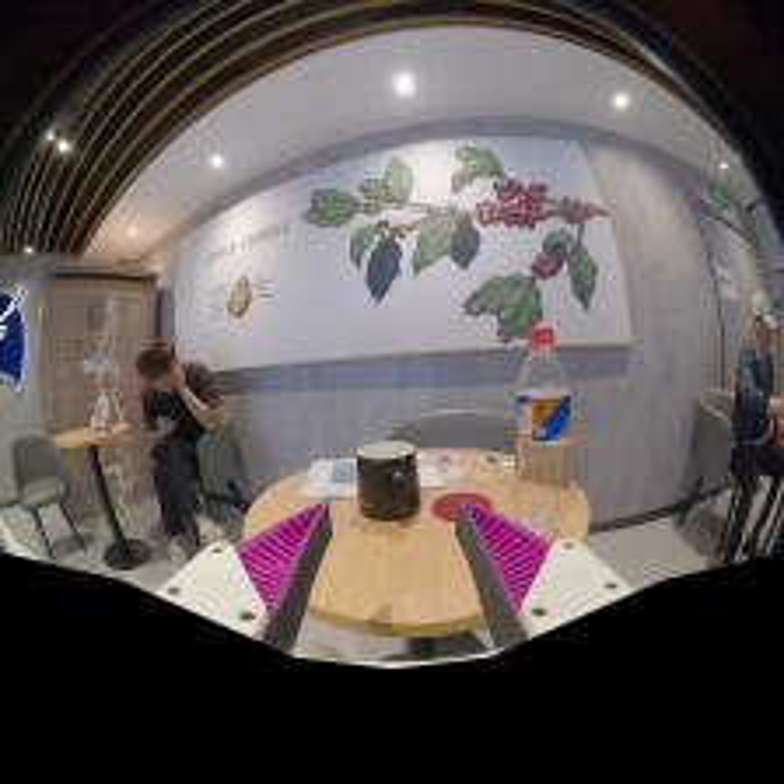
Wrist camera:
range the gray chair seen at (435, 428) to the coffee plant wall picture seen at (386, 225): 1037 millimetres
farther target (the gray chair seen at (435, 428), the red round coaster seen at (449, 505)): The gray chair
